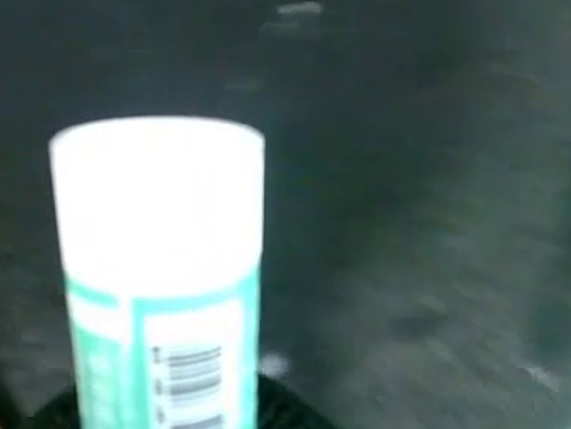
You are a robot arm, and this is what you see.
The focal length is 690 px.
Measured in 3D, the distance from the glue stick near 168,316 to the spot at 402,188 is 94 mm.
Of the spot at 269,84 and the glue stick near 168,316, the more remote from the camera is the spot at 269,84.
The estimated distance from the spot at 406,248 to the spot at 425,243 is 5 mm.
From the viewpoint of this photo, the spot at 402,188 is 160 mm away.
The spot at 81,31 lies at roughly 133 mm from the camera.
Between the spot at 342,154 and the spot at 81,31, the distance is 60 mm.
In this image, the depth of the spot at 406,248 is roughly 163 mm.
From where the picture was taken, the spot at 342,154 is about 154 mm away.
